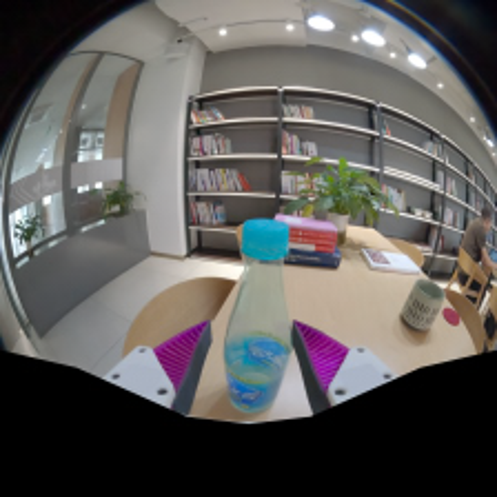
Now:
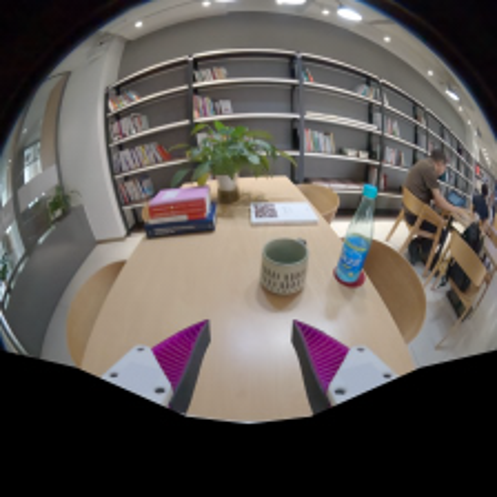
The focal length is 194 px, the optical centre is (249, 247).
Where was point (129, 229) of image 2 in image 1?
[191, 251]
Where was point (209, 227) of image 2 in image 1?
[335, 263]
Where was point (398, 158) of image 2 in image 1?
[454, 218]
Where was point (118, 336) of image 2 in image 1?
hidden
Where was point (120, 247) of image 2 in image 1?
[178, 265]
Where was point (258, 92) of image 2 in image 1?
[341, 139]
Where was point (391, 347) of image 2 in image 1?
out of view
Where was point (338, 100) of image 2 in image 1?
[409, 157]
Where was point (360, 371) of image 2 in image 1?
on the gripper
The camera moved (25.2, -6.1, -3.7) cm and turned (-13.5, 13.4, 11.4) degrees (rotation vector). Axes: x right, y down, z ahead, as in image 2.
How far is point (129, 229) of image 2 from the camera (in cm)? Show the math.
In image 1: (191, 251)
Lens distortion: too large to triangulate
Depth by eye ~ 221.6 cm
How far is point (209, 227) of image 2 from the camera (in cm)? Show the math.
In image 1: (335, 263)
Lens distortion: too large to triangulate
Depth by eye ~ 63.0 cm
